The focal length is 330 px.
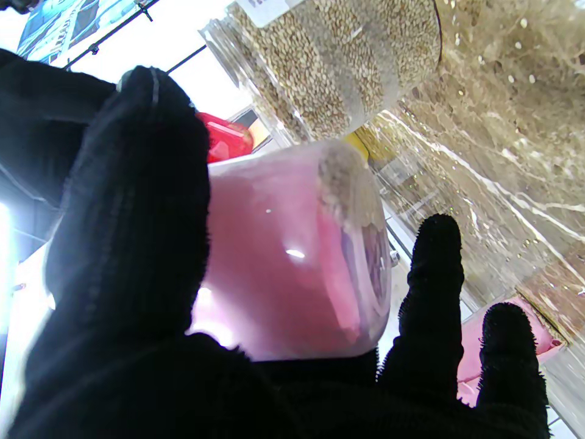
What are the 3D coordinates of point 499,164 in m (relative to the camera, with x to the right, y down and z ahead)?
(0.109, -0.029, 0.168)

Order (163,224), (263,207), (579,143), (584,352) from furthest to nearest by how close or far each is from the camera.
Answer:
1. (584,352)
2. (579,143)
3. (263,207)
4. (163,224)

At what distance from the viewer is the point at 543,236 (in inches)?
6.76

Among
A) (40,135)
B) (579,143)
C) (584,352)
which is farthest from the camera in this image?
(584,352)

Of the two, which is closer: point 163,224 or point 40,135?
point 163,224

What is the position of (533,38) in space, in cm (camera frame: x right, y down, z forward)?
(7.9, -5.9, 10.3)

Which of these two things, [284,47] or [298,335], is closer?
[298,335]

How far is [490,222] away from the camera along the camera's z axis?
0.736 ft

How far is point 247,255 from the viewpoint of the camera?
9.3 cm

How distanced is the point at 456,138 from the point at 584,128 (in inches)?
3.54

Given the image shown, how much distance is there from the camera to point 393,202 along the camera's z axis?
1.574ft

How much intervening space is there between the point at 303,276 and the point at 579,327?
0.215 metres

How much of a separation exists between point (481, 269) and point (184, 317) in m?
0.321

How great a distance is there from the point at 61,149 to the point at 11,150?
24mm

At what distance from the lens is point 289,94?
0.138 meters

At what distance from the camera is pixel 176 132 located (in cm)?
7.0

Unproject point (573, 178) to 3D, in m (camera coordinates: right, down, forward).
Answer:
(0.112, -0.016, 0.125)

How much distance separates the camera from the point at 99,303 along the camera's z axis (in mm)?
57

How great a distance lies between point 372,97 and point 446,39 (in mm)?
41

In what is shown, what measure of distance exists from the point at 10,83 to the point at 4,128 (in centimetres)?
2.2

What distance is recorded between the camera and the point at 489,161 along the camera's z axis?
0.177 m

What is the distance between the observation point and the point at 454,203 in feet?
0.862

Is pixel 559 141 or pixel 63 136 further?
pixel 63 136
